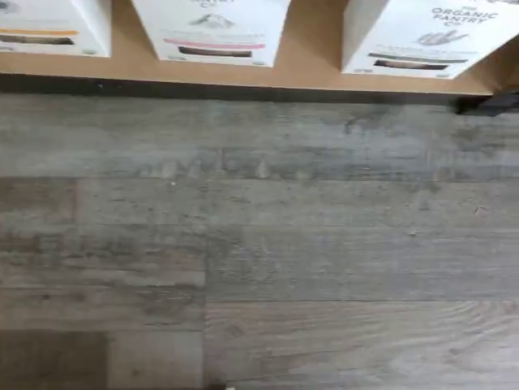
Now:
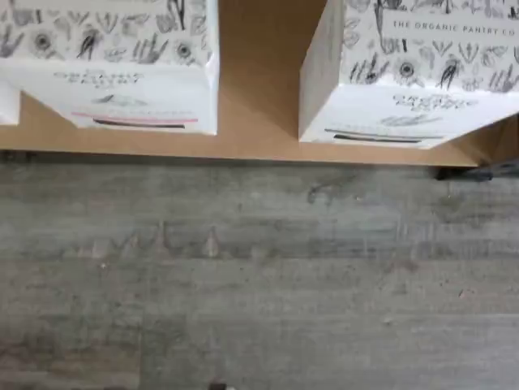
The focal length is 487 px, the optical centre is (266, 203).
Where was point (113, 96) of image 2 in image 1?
[209, 15]
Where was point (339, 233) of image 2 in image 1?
[371, 159]
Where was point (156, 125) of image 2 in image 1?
[228, 53]
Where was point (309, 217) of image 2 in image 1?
[345, 145]
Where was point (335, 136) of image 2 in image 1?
[375, 63]
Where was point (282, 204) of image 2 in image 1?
[323, 134]
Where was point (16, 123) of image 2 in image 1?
[108, 56]
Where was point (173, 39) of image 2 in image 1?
out of view
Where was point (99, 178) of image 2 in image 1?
[168, 110]
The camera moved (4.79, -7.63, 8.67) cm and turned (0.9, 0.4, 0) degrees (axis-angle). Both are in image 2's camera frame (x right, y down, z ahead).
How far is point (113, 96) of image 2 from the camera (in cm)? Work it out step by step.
In image 1: (209, 15)
Lens distortion: small
With the camera's turn undone = (209, 15) rotated by (-0.9, -0.4, 0) degrees = (206, 24)
Disparity in x = 206 - 113 = 93 px
Pixels from centre = 206 - 266 = -60 px
Depth = (focal length × move right - pixels from centre × move ahead) / disparity = (487 × 4.79 - (-60) × 8.67) / 93 = (2332.73 - (-520.2)) / 93 = 2852.93 / 93 = 30.7 cm
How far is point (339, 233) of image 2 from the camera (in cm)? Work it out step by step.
In image 1: (371, 159)
Lens distortion: small
With the camera's turn undone = (371, 159) rotated by (-0.9, -0.4, 0) degrees = (367, 167)
Disparity in y = 167 - 233 = -66 px
Pixels from centre = 167 - 203 = -36 px
Depth = (focal length × move down - pixels from centre × move ahead) / disparity = (487 × (-7.63) - (-36) × 8.67) / (-66) = (-3715.81 - (-312.12)) / (-66) = -3403.69 / (-66) = 51.6 cm
